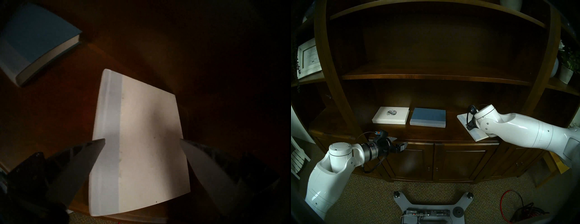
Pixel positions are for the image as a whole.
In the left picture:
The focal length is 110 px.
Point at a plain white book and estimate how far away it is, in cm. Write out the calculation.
Pixel: (140, 125)
Edge pixels: (126, 76), (141, 208)
Size in pixels = √((141 − 126)² + (208 − 76)²) = 133 px
True size ≈ 24.0 cm
Distance = focal length × true size / size in pixels = 110 × 24.0 / 133 = 19.8 cm
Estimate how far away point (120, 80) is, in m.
0.22
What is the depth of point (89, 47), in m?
0.23
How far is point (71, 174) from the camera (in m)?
0.06
